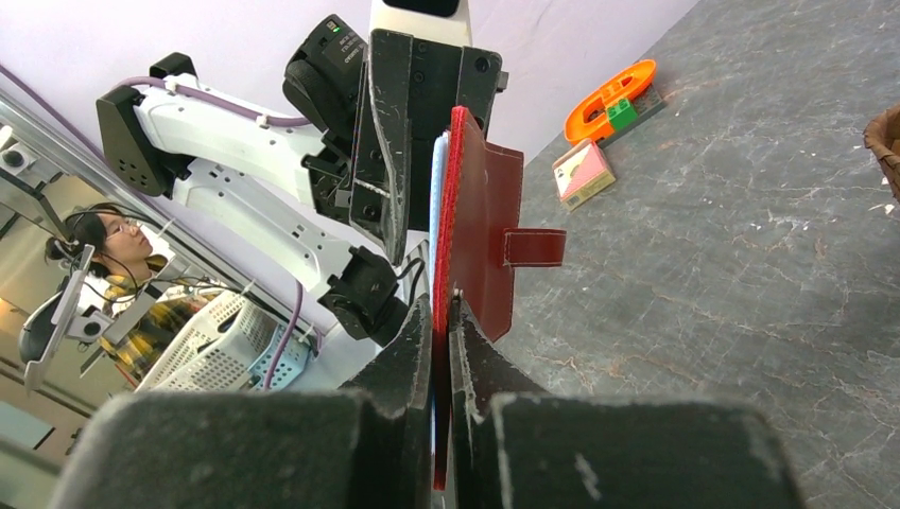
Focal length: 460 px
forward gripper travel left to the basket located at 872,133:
11.2 centimetres
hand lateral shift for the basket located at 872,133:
right by 21.6 centimetres
